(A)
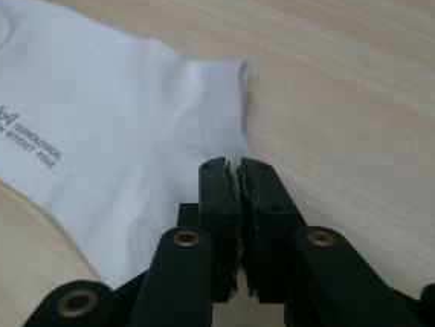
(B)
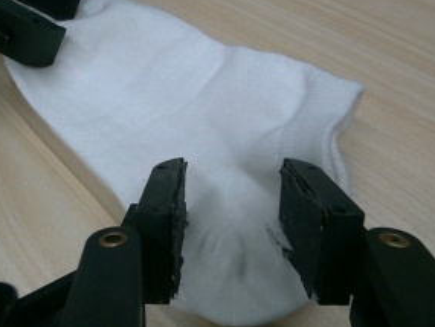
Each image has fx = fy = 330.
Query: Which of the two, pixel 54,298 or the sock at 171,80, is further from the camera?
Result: The sock at 171,80 is farther.
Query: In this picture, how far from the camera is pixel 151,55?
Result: Around 14.8 centimeters.
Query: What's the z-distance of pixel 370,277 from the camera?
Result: 6.2 centimeters, roughly.
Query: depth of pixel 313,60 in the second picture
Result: That's 15.1 centimeters.
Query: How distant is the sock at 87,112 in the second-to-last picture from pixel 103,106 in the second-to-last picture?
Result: Roughly 0.6 centimeters.
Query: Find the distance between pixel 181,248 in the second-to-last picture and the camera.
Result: It's 6.6 centimeters away.
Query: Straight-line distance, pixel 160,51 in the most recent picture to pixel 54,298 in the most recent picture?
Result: It's about 11.6 centimeters.
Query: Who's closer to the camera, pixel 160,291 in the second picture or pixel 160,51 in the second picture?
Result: Pretty sure it's pixel 160,291 in the second picture.
